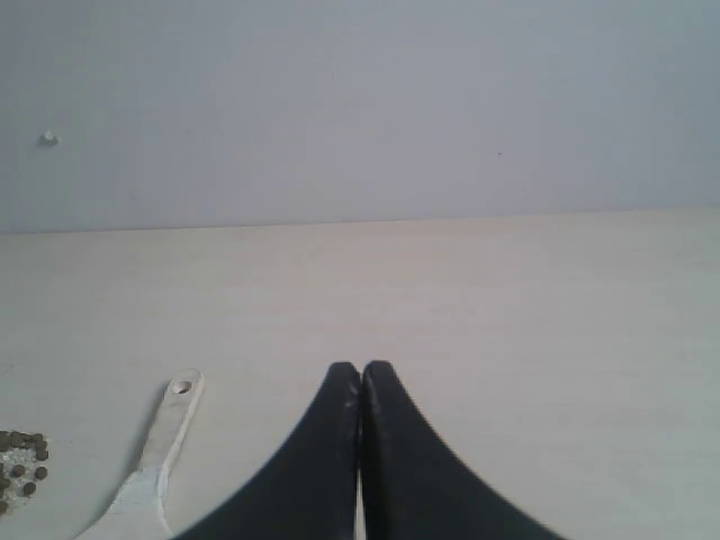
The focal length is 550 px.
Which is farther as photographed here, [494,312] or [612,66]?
[612,66]

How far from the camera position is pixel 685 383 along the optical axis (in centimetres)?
40.7

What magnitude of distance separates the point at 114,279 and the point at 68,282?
1.90 inches

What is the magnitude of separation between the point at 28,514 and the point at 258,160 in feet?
1.443

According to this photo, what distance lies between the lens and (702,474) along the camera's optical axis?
33.6cm

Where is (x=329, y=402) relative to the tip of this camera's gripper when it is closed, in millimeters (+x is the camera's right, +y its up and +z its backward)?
(-5, 5, 24)

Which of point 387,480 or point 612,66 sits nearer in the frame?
point 387,480

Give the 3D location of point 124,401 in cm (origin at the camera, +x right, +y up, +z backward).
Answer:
(-18.0, -11.8, -43.1)

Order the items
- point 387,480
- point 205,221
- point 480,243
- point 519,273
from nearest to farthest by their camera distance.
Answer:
point 387,480 < point 519,273 < point 480,243 < point 205,221

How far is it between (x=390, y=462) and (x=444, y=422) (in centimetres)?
32.6

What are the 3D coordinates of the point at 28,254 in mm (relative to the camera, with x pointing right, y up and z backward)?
(-397, -8, -675)

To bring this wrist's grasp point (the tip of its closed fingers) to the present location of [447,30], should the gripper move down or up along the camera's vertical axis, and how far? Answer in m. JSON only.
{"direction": "up", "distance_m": 0.261}

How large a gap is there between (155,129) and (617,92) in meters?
0.529

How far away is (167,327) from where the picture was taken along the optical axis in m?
0.519

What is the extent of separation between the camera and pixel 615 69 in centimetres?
59.7

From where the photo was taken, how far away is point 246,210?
2.352 ft

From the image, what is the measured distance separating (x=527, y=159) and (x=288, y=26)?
1.012ft

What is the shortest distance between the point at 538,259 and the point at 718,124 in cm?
25.7

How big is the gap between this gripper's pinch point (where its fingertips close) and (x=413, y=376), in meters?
0.322

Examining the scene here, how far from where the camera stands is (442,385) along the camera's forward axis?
0.421 m

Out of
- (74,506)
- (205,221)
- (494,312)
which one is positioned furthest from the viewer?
(205,221)

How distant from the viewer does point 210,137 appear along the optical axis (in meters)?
0.669

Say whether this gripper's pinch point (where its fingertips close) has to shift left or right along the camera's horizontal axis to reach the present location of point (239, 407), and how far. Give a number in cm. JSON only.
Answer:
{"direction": "left", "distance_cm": 8.9}

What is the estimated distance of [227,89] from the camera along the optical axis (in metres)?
0.638

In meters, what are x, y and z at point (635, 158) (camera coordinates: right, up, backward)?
(0.318, 0.103, -0.643)

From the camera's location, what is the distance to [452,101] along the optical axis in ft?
2.052
